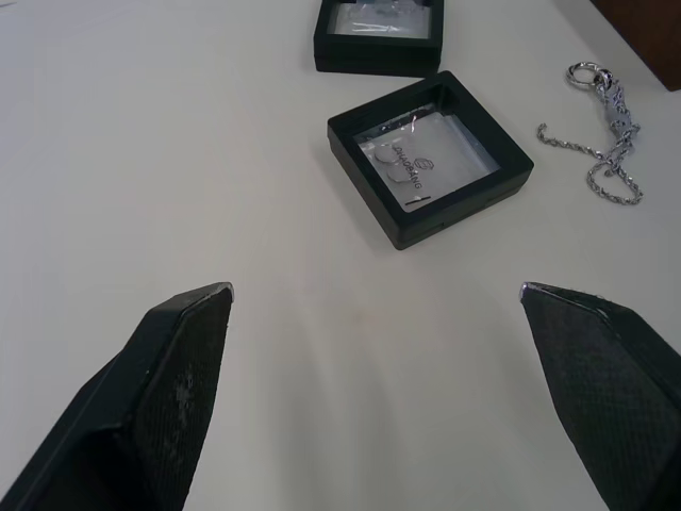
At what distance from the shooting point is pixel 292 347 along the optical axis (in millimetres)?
168

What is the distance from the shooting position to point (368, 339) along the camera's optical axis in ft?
0.553

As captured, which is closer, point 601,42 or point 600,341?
point 600,341

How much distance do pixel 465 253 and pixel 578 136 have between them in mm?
90

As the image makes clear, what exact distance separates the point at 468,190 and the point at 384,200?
3.6cm

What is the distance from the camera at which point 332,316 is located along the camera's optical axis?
0.569 ft

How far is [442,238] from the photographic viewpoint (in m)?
0.188

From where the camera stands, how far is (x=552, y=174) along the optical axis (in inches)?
7.85

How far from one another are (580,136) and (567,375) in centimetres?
16.9

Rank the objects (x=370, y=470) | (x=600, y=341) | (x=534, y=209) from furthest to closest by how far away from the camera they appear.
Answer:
(x=534, y=209), (x=370, y=470), (x=600, y=341)

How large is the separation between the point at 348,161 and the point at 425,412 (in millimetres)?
112

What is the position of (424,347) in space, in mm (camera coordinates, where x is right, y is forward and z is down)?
(33, 166, 37)

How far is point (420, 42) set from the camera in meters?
0.217

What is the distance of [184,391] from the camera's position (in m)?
0.070

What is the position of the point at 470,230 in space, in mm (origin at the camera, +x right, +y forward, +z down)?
(59, 189, -11)

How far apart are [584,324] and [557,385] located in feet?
0.057

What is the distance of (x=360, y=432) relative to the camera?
0.502 feet

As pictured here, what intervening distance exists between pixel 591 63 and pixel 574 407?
0.216 m

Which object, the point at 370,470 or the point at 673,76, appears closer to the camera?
the point at 370,470

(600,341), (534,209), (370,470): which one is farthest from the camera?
(534,209)

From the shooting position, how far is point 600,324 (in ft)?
0.237

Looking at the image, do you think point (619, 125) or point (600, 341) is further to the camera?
point (619, 125)

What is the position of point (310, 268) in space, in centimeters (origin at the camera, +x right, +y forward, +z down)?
(-1.3, 18.4, 0.6)
